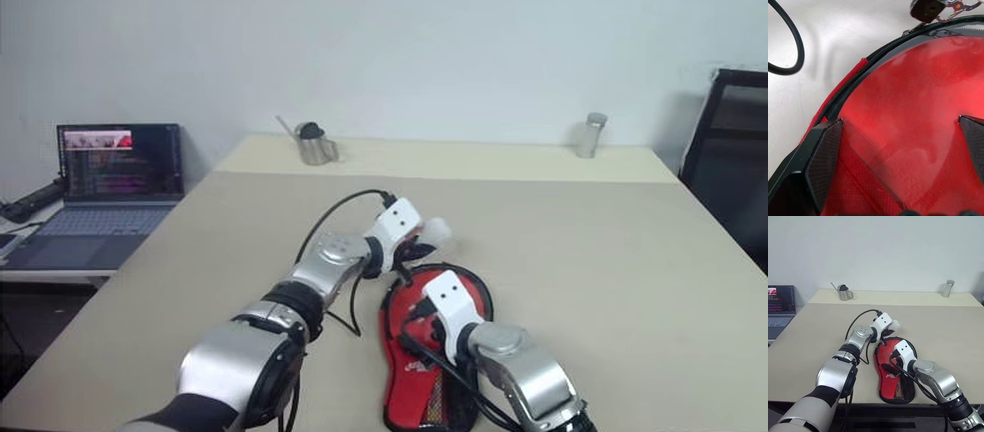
Prompt: what depth is the paddle near (929,112) at
Response: 105 mm

Prompt: Next, the distance between the spot at (964,153) and the paddle near (929,112).
Response: 29 mm

Prompt: What's the range from the camera to the spot at (802,79)?
Response: 142 mm

Prompt: Estimate depth: the spot at (948,50).
Response: 122 mm

Prompt: Tell me how far into the scene the spot at (895,198) sits, measured from the camera.
Response: 84 mm

Prompt: What's the distance to the spot at (926,190) from the camera position?
Response: 87 mm

